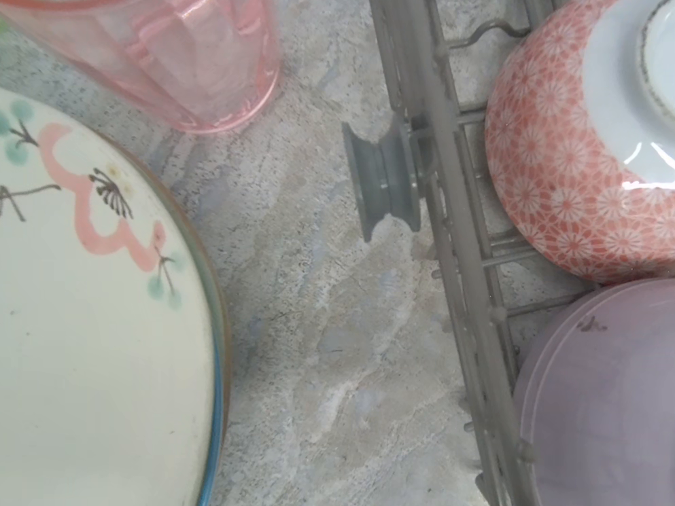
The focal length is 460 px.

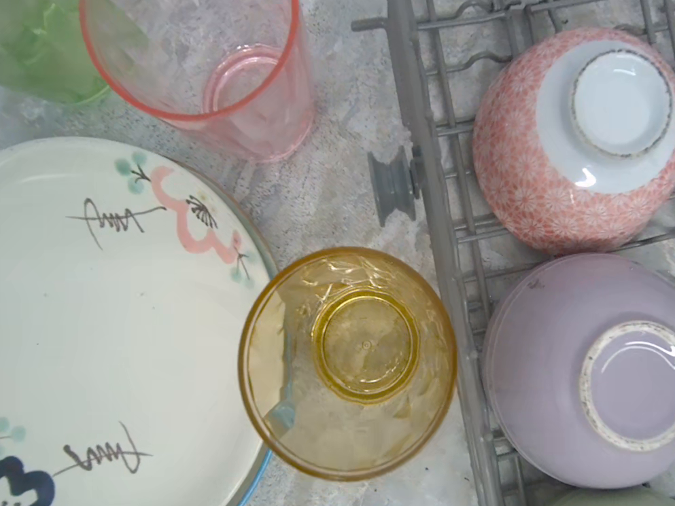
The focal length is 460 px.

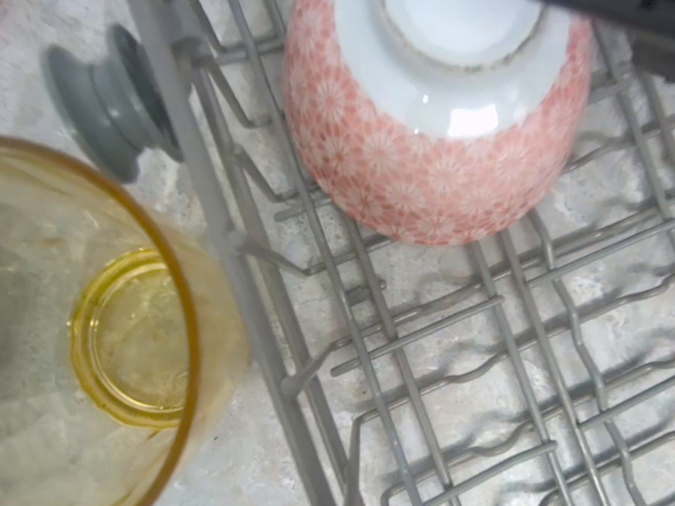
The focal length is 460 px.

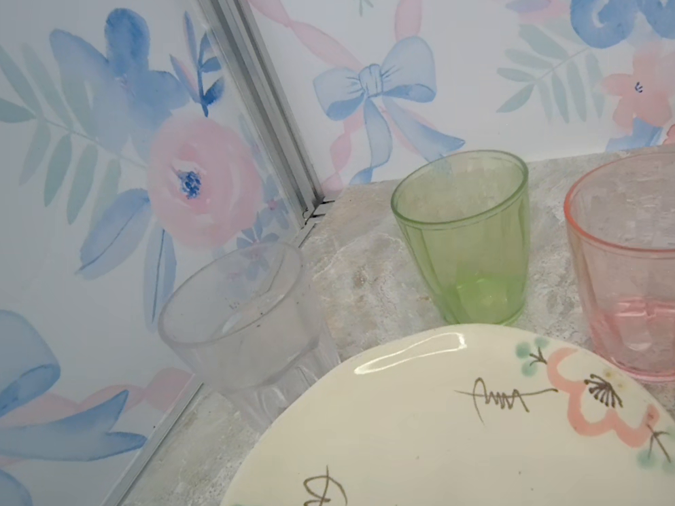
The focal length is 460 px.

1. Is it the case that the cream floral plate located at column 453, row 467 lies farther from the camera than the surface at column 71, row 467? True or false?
False.
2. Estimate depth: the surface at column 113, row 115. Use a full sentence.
Measured from the camera, the surface at column 113, row 115 is 41.6 centimetres away.
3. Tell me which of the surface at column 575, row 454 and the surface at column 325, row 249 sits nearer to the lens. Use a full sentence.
Comparing the surface at column 575, row 454 and the surface at column 325, row 249, the smaller distance from the camera belongs to the surface at column 575, row 454.
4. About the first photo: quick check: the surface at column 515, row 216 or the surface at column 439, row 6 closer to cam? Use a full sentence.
Measured from the camera, the closer of the surface at column 515, row 216 and the surface at column 439, row 6 is the surface at column 515, row 216.
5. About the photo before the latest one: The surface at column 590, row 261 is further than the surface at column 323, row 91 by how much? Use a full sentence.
The depth gap between the surface at column 323, row 91 and the farther surface at column 590, row 261 is 3.2 centimetres.
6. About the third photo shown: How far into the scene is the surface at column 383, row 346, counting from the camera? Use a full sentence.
The z-distance from the camera to the surface at column 383, row 346 is 17.8 centimetres.
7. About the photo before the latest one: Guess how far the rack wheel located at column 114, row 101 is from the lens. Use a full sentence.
Seen from the camera, the rack wheel located at column 114, row 101 lies at a depth of 11.0 centimetres.
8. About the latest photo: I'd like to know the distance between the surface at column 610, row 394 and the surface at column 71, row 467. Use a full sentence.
From the surface at column 610, row 394 to the surface at column 71, row 467 it is 36.1 centimetres.
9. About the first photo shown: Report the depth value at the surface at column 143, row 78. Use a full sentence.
From the lens, the surface at column 143, row 78 is about 15.5 centimetres away.
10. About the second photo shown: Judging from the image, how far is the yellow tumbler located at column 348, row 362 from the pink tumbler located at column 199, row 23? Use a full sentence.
Between the yellow tumbler located at column 348, row 362 and the pink tumbler located at column 199, row 23, the distance is 20.3 centimetres.
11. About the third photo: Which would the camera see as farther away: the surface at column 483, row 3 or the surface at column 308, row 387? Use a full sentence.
Of the surface at column 483, row 3 and the surface at column 308, row 387, the one with the larger depth is the surface at column 308, row 387.
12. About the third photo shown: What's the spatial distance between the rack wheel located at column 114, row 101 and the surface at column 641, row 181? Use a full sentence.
distance from the rack wheel located at column 114, row 101 to the surface at column 641, row 181 is roughly 19.2 centimetres
